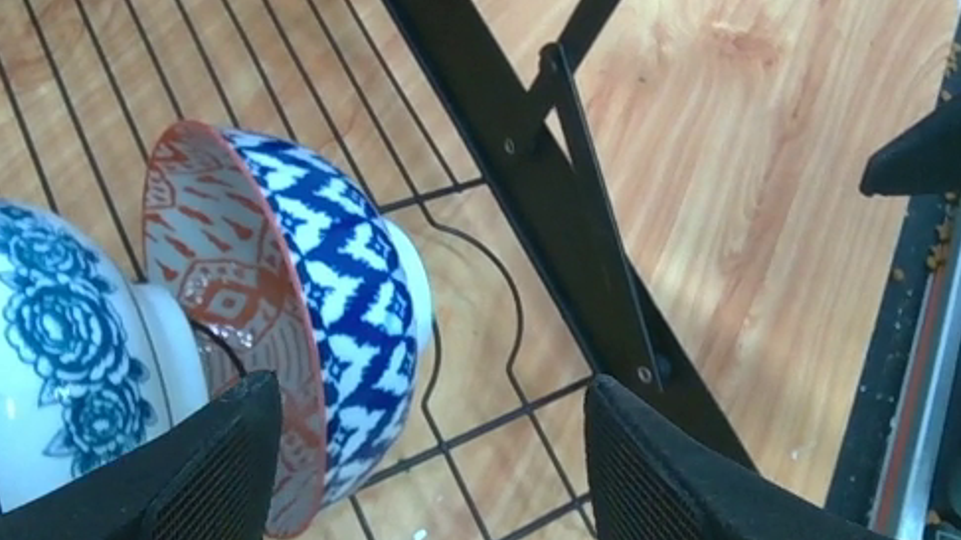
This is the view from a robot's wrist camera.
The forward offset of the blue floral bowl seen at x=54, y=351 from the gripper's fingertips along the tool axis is 17mm.
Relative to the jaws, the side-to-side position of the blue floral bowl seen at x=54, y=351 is 76mm left.
